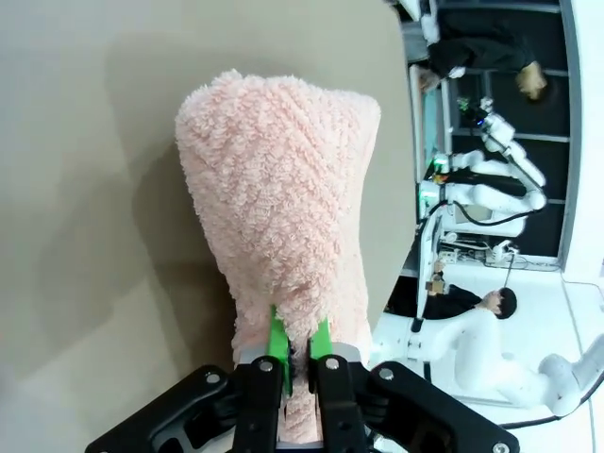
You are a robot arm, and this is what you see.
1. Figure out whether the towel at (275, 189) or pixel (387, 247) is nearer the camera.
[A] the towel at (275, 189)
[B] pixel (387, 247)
A
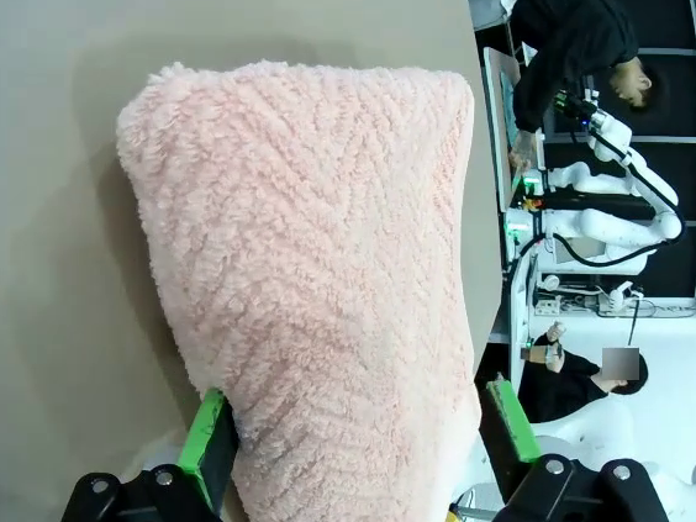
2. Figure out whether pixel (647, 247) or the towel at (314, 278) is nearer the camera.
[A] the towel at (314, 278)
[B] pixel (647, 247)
A
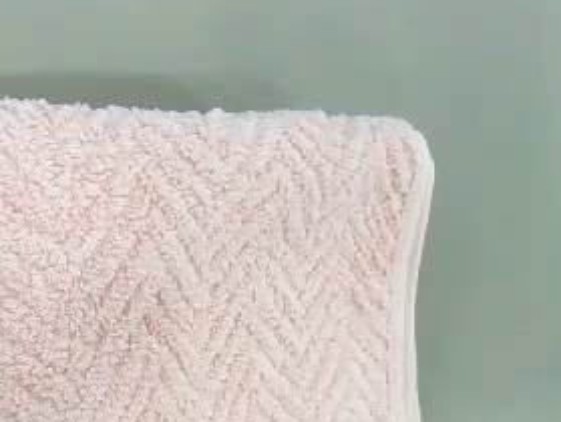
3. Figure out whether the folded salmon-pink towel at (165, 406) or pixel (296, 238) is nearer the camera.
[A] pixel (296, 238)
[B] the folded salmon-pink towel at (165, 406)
B
